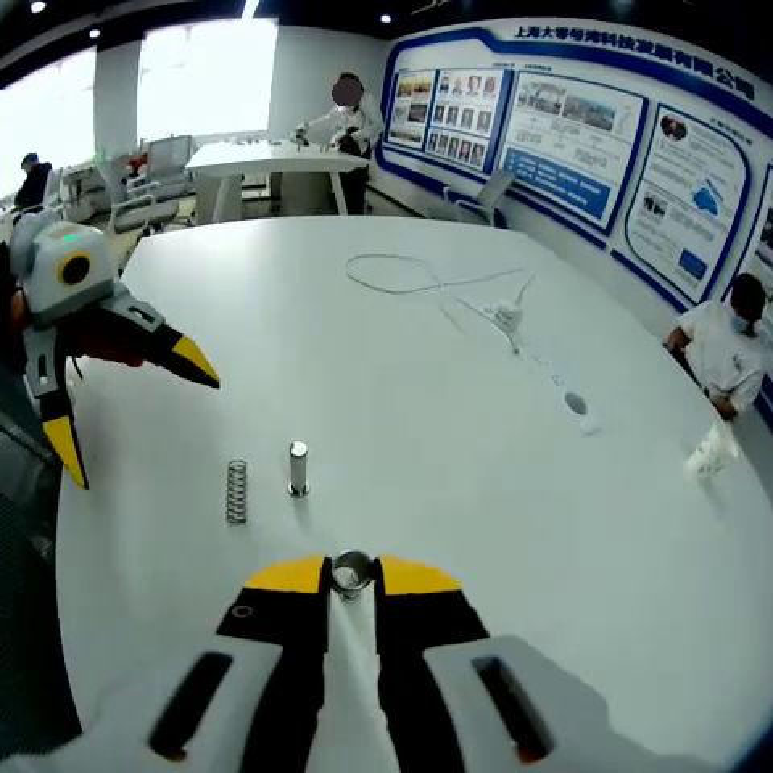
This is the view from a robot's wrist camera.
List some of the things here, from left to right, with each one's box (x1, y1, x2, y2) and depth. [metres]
- gray office chair: [95, 158, 179, 234], 1.771 m
- gray office chair: [135, 135, 193, 201], 2.236 m
- white desk: [187, 140, 367, 222], 1.561 m
- metal spring: [225, 459, 248, 525], 0.264 m
- white power strip: [345, 253, 601, 435], 0.458 m
- gray office chair: [443, 169, 515, 229], 2.161 m

